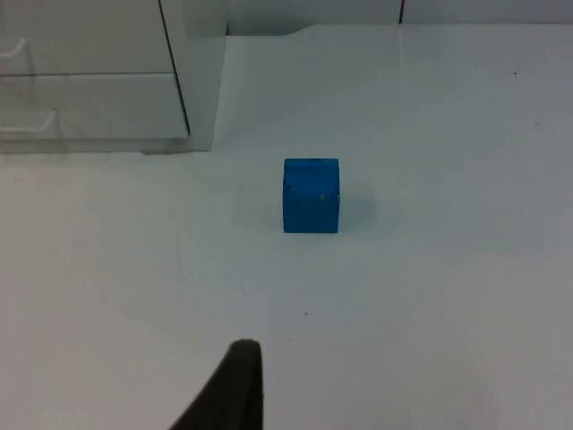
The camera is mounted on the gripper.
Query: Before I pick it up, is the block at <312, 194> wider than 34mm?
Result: Yes.
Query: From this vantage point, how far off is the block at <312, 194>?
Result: 0.472m.
